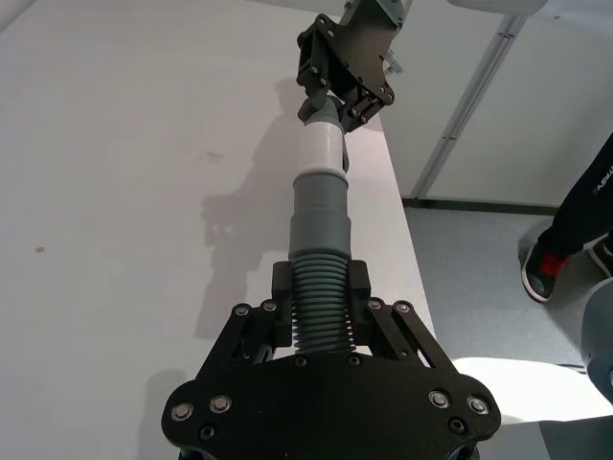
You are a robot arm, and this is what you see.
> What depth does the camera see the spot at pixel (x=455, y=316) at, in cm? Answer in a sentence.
The estimated depth of the spot at pixel (x=455, y=316) from the camera is 109.3 centimetres.
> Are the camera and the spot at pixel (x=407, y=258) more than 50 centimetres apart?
No
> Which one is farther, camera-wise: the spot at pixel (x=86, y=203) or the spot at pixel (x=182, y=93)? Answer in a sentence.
Of the spot at pixel (x=86, y=203) and the spot at pixel (x=182, y=93), the one farther from the camera is the spot at pixel (x=182, y=93).
